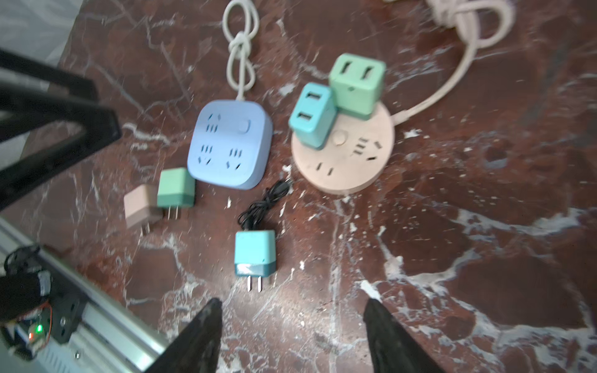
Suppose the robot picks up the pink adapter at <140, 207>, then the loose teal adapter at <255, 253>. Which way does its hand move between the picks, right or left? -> right
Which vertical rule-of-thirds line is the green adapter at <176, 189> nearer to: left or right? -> left
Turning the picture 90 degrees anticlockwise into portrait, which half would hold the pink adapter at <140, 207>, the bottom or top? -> bottom
